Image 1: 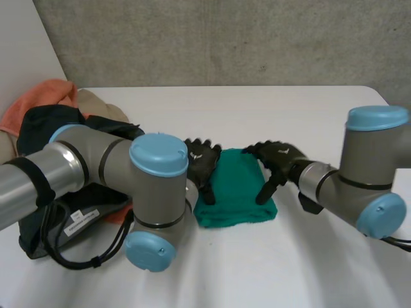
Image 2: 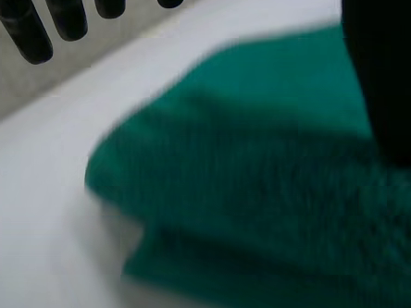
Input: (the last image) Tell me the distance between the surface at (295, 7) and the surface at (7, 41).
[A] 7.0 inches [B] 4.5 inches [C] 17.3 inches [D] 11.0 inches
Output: C
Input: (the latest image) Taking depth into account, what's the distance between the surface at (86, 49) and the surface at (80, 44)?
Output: 0.5 inches
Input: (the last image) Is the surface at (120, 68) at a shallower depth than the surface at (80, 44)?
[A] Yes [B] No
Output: A
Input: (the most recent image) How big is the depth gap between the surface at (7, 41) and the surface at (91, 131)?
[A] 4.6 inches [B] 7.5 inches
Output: B
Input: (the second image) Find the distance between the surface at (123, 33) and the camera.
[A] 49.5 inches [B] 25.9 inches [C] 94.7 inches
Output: B
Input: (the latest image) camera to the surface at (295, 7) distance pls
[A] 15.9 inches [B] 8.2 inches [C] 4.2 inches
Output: A
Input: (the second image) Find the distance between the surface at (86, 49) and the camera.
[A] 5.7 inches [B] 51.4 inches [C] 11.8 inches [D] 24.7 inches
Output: D
